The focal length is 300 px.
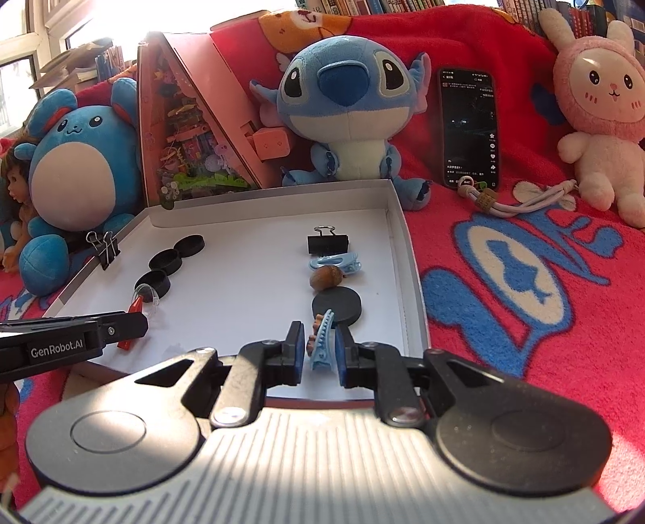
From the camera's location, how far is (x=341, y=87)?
0.805 ft

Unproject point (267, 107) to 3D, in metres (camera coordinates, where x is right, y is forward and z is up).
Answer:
(-0.062, 0.333, 0.182)

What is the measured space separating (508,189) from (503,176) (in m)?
0.021

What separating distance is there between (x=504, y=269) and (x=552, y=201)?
151mm

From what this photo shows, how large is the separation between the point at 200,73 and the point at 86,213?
0.234 metres

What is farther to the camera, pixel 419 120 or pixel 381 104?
pixel 419 120

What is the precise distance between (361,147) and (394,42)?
0.180 meters

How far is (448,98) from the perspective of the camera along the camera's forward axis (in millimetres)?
321

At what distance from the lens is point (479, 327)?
17.3 centimetres

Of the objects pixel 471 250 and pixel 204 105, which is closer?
pixel 471 250

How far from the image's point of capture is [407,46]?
0.310 metres

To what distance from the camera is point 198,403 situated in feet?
0.218

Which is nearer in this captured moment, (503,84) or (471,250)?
(471,250)

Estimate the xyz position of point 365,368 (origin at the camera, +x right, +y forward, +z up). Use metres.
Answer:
(0.014, 0.087, -0.034)

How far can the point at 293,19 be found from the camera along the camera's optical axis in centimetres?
30.3

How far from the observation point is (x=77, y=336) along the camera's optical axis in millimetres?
111

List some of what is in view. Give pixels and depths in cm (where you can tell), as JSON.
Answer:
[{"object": "black disc", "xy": [337, 306]}, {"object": "blue hair clip", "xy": [323, 343], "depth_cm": 15.7}, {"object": "acorn", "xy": [325, 278], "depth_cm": 21.5}, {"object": "binder clip", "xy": [327, 243], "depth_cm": 25.0}]

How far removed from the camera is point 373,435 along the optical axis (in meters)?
0.050
